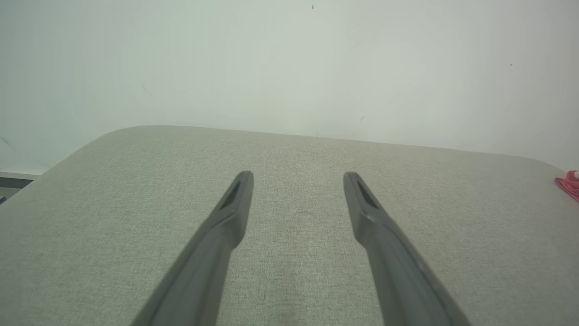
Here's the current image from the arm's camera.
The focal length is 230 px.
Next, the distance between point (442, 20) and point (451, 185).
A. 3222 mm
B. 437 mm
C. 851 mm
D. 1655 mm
B. 437 mm
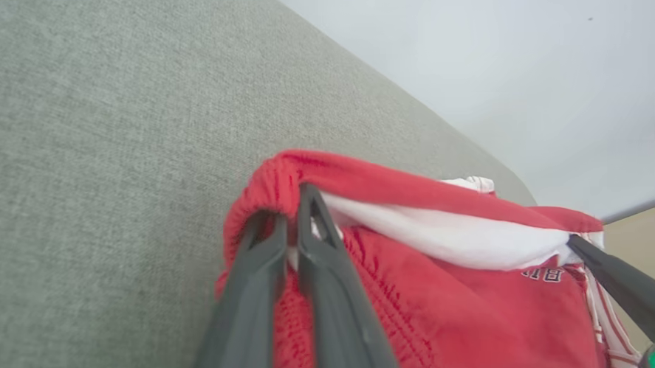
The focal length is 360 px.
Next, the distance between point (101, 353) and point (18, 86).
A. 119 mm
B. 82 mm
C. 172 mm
B. 82 mm
